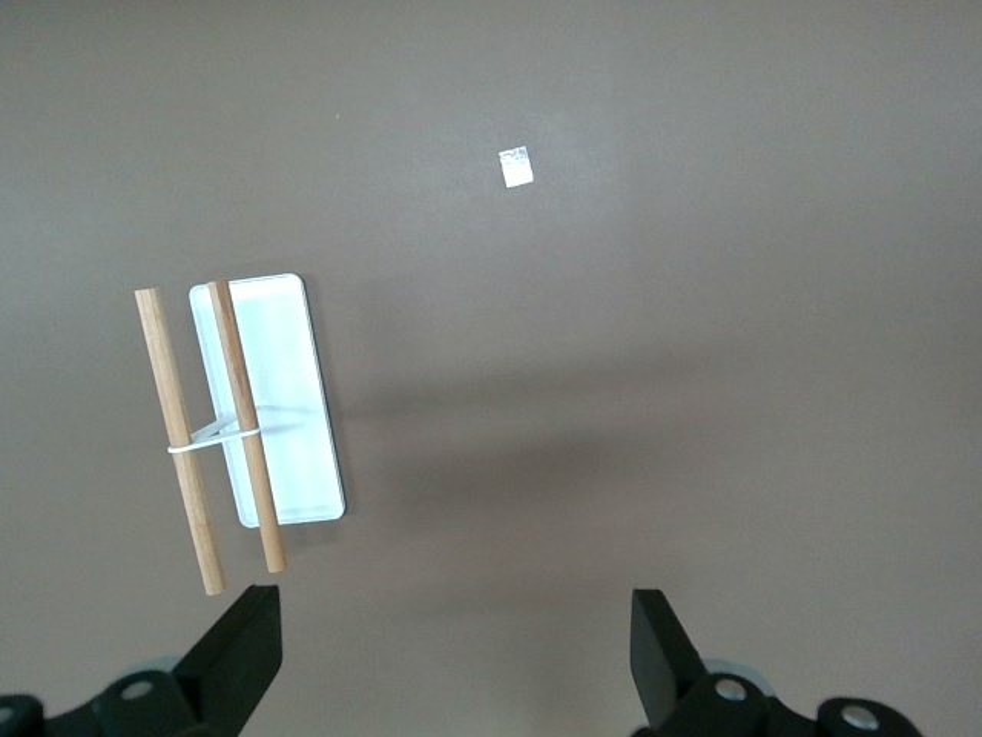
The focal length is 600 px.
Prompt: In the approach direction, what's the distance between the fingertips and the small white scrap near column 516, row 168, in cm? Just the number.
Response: 38.3

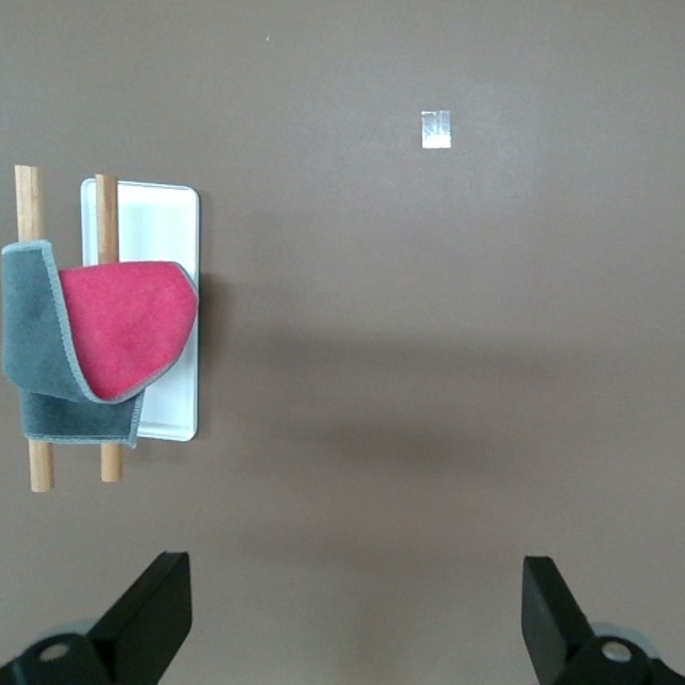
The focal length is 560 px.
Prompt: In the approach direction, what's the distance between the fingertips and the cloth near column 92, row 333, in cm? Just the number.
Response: 25.0

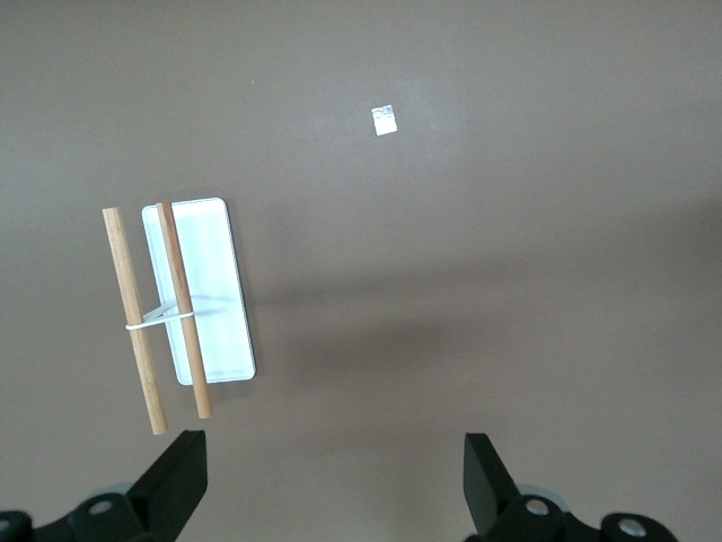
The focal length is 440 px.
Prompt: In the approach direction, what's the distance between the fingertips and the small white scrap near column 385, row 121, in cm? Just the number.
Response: 38.1

